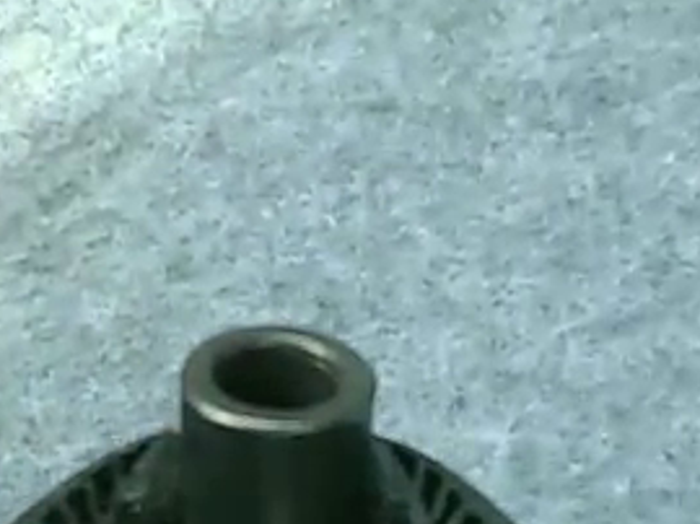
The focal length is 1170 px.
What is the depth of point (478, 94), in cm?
18.0
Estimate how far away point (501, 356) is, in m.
0.171
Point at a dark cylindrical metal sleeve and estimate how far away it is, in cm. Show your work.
Location: (276, 473)
Edge pixels: (184, 518), (368, 521)
Apparent size = sqrt((368 - 184)**2 + (521 - 518)**2) = 184 px
Physical size ~ 1.8 cm
Distance from the camera = focal length * physical size / apparent size = 1170 * 1.8 / 184 = 11.4 cm
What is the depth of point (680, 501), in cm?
16.5
